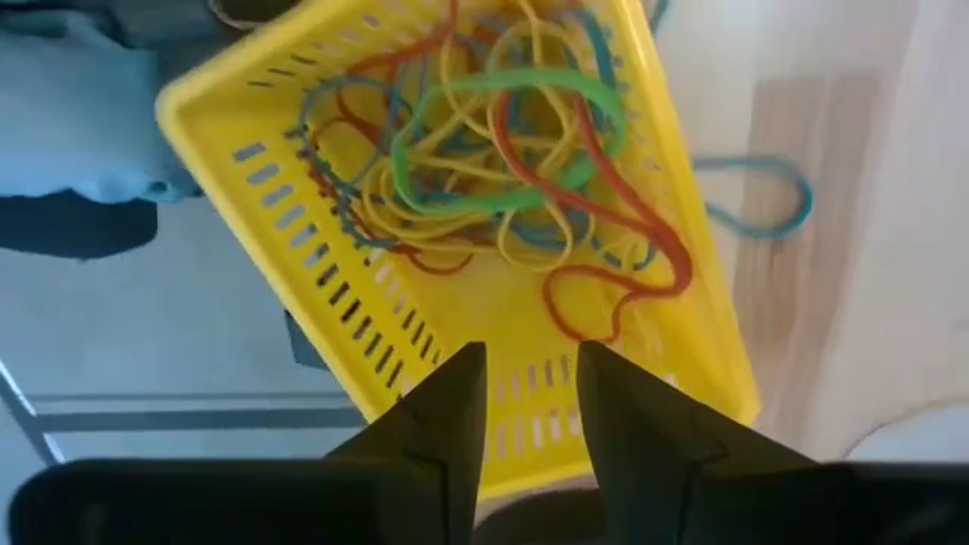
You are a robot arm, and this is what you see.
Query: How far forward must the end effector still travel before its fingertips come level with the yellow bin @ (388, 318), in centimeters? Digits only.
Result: 7
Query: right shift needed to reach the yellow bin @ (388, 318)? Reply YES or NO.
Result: NO
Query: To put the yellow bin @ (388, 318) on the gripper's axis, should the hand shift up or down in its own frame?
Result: down
